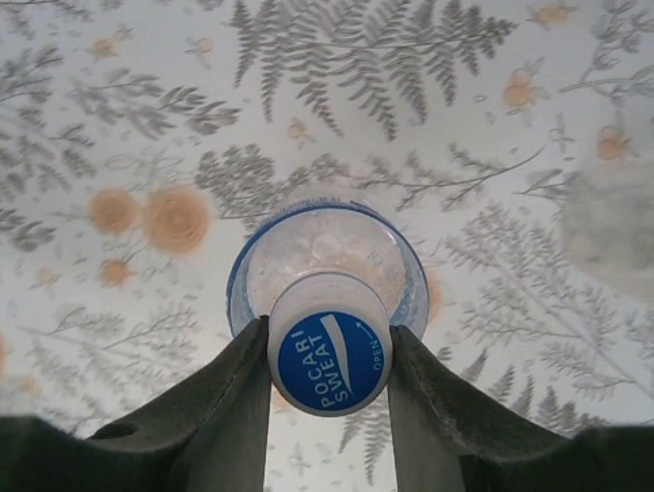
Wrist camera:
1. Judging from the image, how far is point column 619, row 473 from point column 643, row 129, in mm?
~305mm
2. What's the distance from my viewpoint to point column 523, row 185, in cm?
29.8cm from the camera.
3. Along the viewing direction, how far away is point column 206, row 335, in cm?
Looks like 33.5cm.
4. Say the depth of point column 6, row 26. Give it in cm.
33.5cm from the camera.
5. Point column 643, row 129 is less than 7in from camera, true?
no
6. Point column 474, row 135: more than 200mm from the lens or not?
yes
